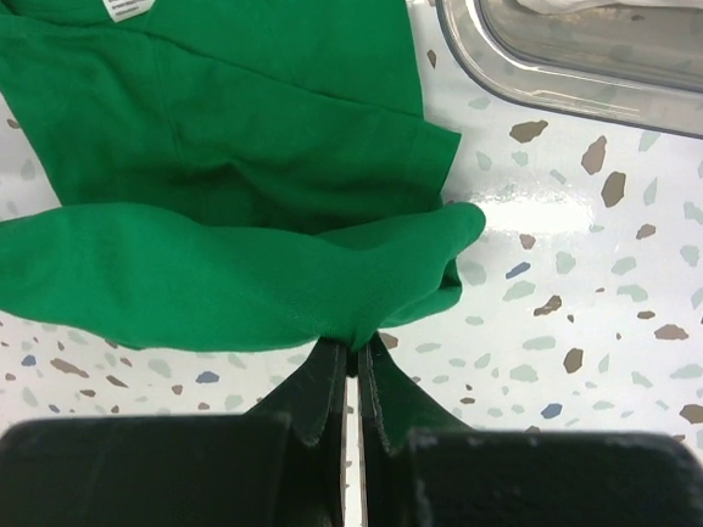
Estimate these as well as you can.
Query: The green t-shirt at pixel (200, 160) closer than 64 centimeters to the lens? Yes or no?
Result: Yes.
Query: which of pixel (196, 66) and pixel (96, 398) does the camera see from farther away
Result: pixel (96, 398)
Query: Compute the depth of pixel (244, 205) in camera coordinates. In centimeters, please.
Result: 28.9
Query: Which is farther from the spot the photo was taken from, pixel (548, 233) or pixel (357, 362)?
Result: pixel (548, 233)
Query: Which is closer: pixel (533, 371), pixel (414, 211)?
Result: pixel (414, 211)
Query: In three-dimensional space, how far apart are the green t-shirt at pixel (200, 160) and pixel (414, 211)? In centimeters, please.
Result: 12.8
